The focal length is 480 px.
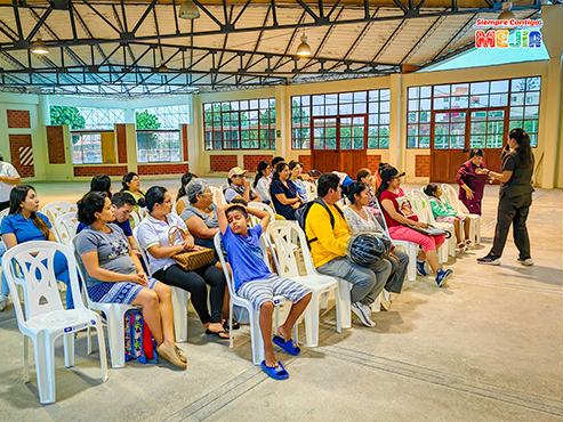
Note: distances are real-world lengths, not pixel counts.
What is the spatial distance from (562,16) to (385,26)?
380 centimetres

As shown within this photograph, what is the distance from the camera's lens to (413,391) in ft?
8.52

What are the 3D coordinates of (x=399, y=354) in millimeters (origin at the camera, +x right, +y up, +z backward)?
(738, -903, -3083)

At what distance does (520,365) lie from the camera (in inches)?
115

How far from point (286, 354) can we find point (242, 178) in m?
2.87

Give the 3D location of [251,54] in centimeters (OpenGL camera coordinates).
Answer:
(-82, 429, -1315)

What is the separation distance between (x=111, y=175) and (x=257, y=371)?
52.8 ft

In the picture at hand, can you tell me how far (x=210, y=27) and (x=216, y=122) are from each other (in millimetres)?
8393

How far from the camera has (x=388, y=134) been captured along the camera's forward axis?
14813mm

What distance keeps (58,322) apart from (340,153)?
542 inches

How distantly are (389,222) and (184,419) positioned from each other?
3048 mm

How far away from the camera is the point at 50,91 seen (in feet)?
58.5

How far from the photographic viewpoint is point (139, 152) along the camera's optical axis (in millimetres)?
17633

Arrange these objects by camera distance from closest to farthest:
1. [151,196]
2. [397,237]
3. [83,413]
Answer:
[83,413], [151,196], [397,237]

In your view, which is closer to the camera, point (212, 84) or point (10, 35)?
point (10, 35)

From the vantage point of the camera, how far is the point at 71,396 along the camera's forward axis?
2.52 m

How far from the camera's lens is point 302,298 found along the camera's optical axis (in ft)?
9.90

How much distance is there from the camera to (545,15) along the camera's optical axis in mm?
11210

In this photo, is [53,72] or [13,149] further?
[13,149]

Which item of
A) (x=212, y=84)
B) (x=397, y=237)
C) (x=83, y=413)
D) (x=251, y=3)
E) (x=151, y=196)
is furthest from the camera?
(x=212, y=84)

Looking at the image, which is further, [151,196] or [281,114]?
[281,114]

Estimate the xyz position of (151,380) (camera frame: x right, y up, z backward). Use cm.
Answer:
(-74, -96, -270)

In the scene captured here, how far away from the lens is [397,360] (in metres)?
2.98
